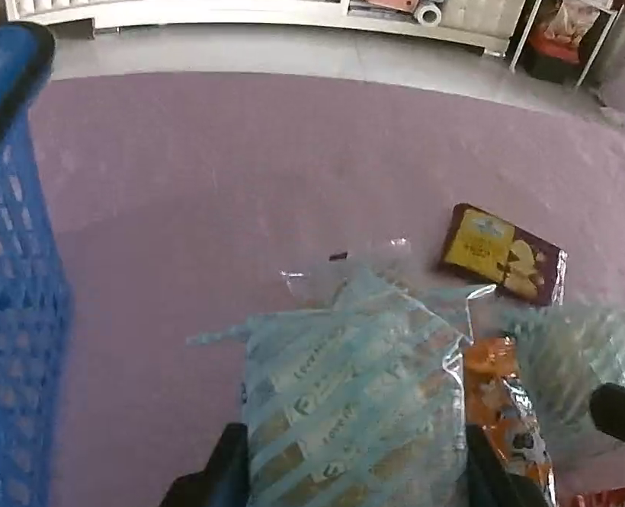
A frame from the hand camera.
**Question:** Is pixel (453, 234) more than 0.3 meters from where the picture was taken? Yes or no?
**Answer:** no

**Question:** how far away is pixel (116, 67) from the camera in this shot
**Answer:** 120 centimeters

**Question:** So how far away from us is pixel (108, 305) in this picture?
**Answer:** 20 centimeters

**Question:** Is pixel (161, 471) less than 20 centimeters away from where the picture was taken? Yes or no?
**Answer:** yes

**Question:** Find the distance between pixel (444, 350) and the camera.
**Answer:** 11 centimeters

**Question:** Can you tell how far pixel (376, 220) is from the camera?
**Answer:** 25 centimeters

